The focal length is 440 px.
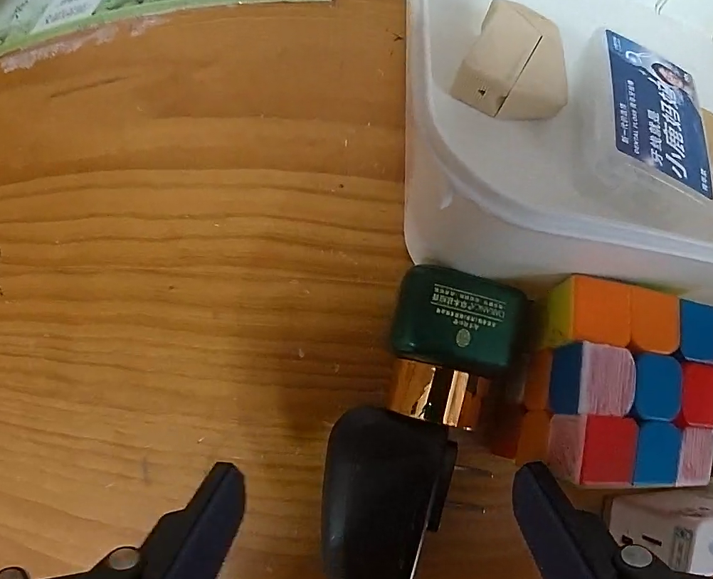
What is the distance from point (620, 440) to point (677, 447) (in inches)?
0.86

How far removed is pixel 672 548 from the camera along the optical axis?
0.090 meters

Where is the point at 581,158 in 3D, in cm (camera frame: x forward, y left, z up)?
(16.2, -9.3, 5.8)

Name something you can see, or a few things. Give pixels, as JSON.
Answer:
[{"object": "white bin", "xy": [432, 178]}]

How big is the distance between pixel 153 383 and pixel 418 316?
9.9 cm

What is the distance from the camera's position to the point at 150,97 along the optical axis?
0.583 ft

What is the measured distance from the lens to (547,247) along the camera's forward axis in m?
0.087

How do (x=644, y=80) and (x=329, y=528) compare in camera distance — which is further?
(x=644, y=80)

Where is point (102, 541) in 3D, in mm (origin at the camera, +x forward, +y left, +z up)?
(129, 102, -94)

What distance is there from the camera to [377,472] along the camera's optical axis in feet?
0.380

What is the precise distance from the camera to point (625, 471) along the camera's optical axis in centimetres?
8.7

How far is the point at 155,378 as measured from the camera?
146 mm

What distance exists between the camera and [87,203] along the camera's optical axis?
0.164 meters

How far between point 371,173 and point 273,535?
13.9 cm

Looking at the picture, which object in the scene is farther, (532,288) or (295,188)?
(295,188)

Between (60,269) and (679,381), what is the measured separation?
22.6cm

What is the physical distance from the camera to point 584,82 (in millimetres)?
172

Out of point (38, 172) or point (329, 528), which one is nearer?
point (329, 528)
